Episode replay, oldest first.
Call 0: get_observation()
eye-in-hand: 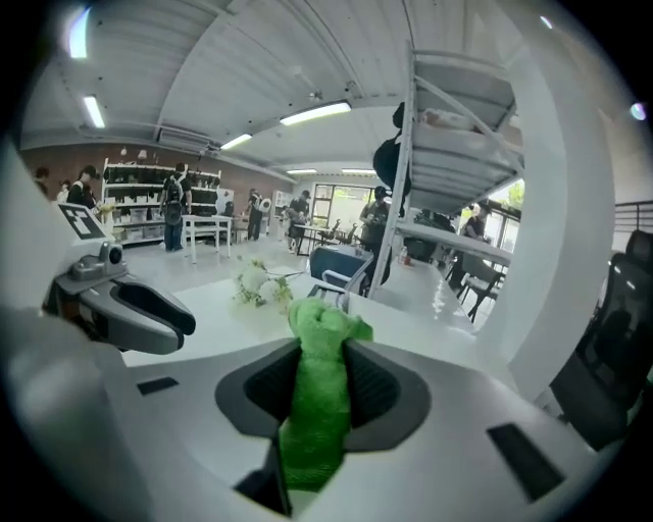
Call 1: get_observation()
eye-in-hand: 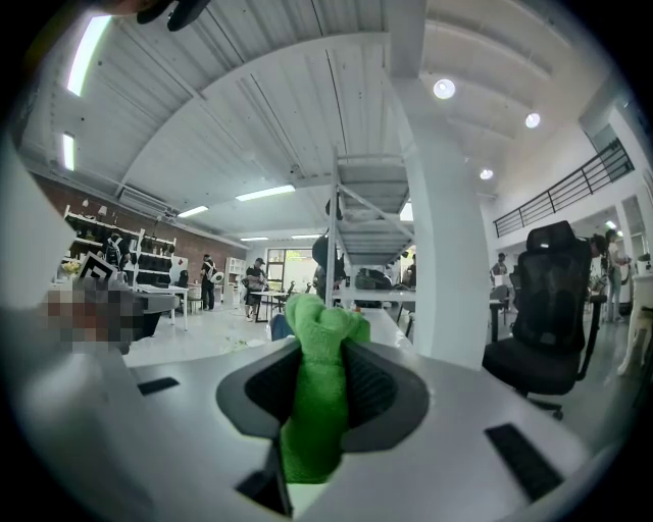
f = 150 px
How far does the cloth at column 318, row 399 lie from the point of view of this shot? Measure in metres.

0.07

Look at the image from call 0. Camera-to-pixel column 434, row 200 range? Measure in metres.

1.34

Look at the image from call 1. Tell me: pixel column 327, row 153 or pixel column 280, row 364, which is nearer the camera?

pixel column 280, row 364

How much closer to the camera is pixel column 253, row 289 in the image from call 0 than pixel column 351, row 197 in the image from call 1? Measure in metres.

0.94

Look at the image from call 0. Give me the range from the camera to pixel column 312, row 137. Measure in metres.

2.92

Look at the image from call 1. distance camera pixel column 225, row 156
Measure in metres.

1.87

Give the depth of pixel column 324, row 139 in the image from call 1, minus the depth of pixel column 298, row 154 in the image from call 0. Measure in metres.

-2.16

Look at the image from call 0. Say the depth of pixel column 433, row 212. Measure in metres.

1.18

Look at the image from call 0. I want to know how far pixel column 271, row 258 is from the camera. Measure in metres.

3.16

